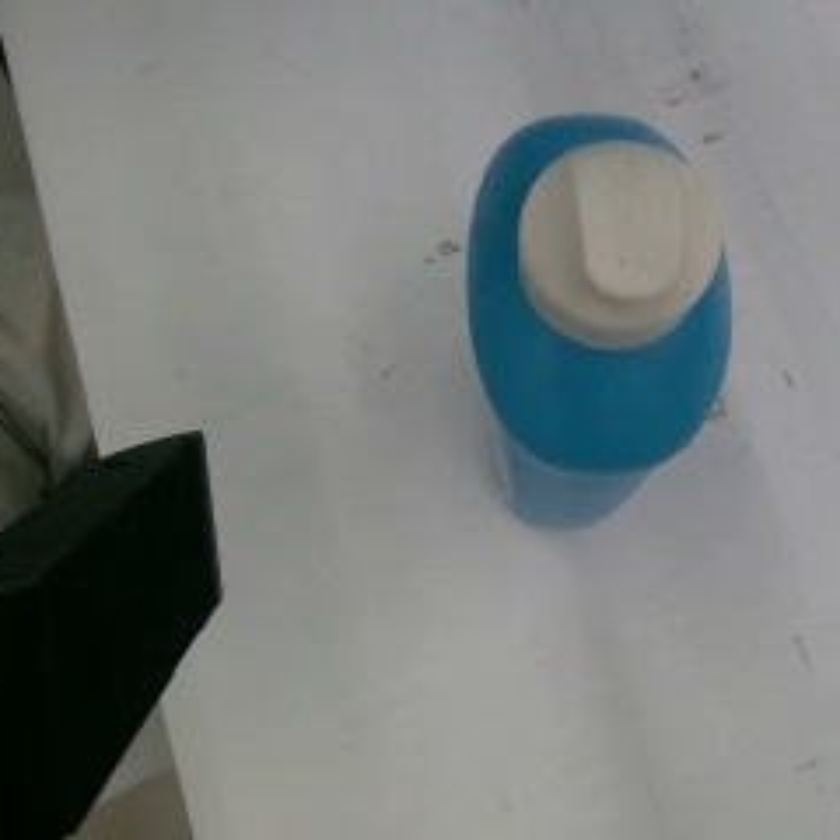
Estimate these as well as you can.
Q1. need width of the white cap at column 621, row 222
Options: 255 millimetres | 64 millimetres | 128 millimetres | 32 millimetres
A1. 32 millimetres

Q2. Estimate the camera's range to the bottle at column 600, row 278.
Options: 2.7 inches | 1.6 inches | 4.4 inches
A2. 4.4 inches

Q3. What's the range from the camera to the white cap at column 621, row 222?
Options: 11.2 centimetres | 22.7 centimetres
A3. 11.2 centimetres

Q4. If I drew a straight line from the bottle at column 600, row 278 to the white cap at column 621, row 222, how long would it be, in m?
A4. 0.009 metres

